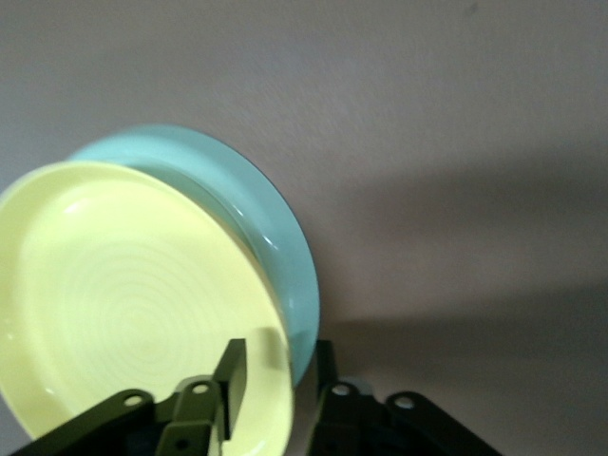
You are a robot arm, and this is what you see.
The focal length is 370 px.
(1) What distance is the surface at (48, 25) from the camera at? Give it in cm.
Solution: 19.8
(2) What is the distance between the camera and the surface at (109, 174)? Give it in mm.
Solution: 172
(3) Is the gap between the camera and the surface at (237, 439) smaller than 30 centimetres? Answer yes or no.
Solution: Yes
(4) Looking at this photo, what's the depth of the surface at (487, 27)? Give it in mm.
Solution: 140
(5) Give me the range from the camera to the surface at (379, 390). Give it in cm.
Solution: 18.2
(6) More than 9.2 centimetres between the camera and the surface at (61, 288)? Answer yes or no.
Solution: Yes
